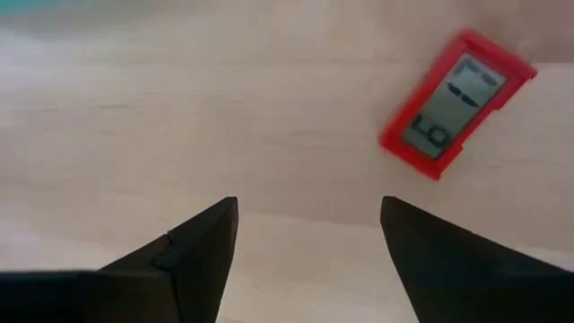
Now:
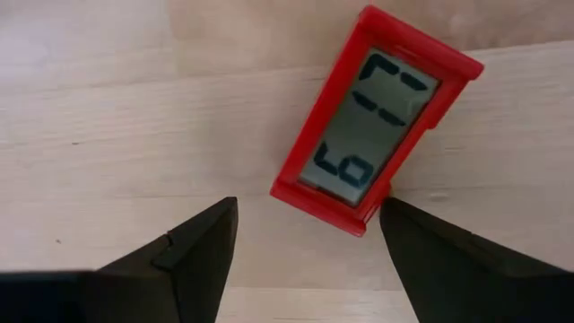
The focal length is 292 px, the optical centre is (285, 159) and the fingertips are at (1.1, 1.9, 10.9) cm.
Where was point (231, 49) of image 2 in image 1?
[365, 48]
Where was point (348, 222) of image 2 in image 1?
[429, 170]
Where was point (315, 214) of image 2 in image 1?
[408, 162]
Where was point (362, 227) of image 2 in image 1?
[438, 174]
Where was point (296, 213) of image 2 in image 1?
[388, 162]
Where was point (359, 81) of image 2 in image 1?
[452, 74]
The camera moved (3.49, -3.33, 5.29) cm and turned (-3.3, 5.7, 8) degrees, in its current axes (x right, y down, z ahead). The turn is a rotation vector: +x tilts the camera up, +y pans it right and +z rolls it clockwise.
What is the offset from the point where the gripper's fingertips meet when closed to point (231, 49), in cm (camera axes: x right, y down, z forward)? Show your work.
In image 1: (365, 48)
Lens distortion: small
With the camera's turn undone = (365, 48) rotated by (3.3, -5.7, -8) degrees = (319, 23)
Parallax in x = 319 - 231 = 88 px
Pixels from centre = 319 - 285 = 34 px
Depth = (focal length · move right - pixels from centre · move ahead) / parallax = (292 · 3.49 - 34 · 5.29) / 88 = (1019.08 - 179.86) / 88 = 839.22 / 88 = 9.5 cm
Right of the camera = (x - centre x) · depth / focal length = (231 - 285) · 9.5 / 292 = -1.8 cm
Down from the camera = (y - centre y) · depth / focal length = (49 - 159) · 9.5 / 292 = -3.6 cm
Offset = (right, down, depth) - fingertips = (-1.8, -3.6, 9.5) - (1.1, 1.9, 10.9) = (-2.9, -5.5, -1.4) cm
Between the fingers? no
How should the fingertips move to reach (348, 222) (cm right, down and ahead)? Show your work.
In image 1: (429, 170)
Lens distortion: small
With the camera's turn undone = (429, 170) rotated by (3.3, -5.7, -8) degrees = (394, 136)
Parallax in y = 136 - 222 = -86 px
Pixels from centre = 136 - 159 = -23 px
Depth = (focal length · move down - pixels from centre · move ahead) / parallax = (292 · (-3.33) - (-23) · 5.29) / (-86) = (-972.36 - (-121.67)) / (-86) = -850.69 / (-86) = 9.9 cm
Right of the camera = (x - centre x) · depth / focal length = (348 - 285) · 9.9 / 292 = 2.1 cm
Down from the camera = (y - centre y) · depth / focal length = (222 - 159) · 9.9 / 292 = 2.1 cm
Offset = (right, down, depth) - fingertips = (2.1, 2.1, 9.9) - (1.1, 1.9, 10.9) = (1.0, 0.2, -1.0) cm
Between the fingers? yes
